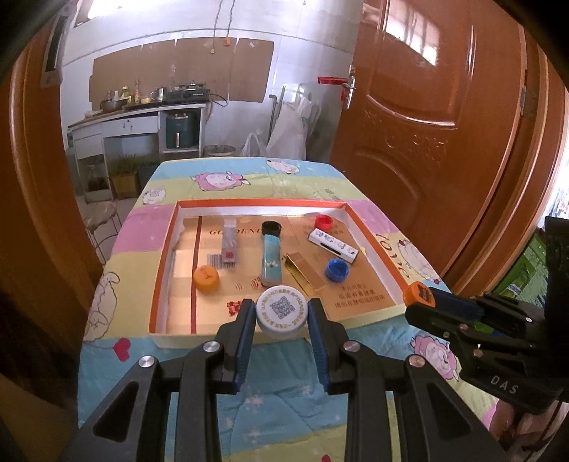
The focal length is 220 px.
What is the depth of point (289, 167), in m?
0.59
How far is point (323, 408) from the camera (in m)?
0.16
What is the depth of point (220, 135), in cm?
177.2
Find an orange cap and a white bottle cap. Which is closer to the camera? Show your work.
Orange cap: at (206, 276), depth ~ 23.4 cm
White bottle cap: at (281, 307), depth ~ 11.7 cm
Compare the depths: 11.7 < 23.4
Answer: white bottle cap
